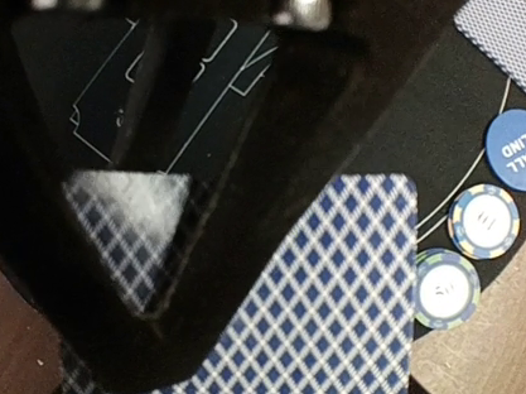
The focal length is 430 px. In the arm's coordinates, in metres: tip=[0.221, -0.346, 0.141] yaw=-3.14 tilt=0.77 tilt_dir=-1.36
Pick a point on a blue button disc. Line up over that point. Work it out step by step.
Blue button disc: pixel (520, 142)
Spot straight below the gripper: (240, 374)
Error right in the picture ~ 0.139 m
Error up in the picture ~ 0.094 m
Picture right, in the arm's axes = (cos(yaw), sin(yaw)) = (cos(-3.14), sin(-3.14)) = (-1.000, -0.002)
Picture up, in the arm's axes = (-sin(yaw), cos(yaw)) = (0.002, -1.000)
Move = error right * picture right + error up * picture up = 0.139 * (-1.000, -0.002) + 0.094 * (0.002, -1.000) = (-0.139, -0.094) m
Goal = tip + move = (0.221, -0.346) + (-0.139, -0.094) = (0.082, -0.440) m
Length of the move = sqrt((-0.139)**2 + (-0.094)**2) = 0.168 m
Lined up to begin with (within 0.02 m)? 0.168 >= 0.02, so no
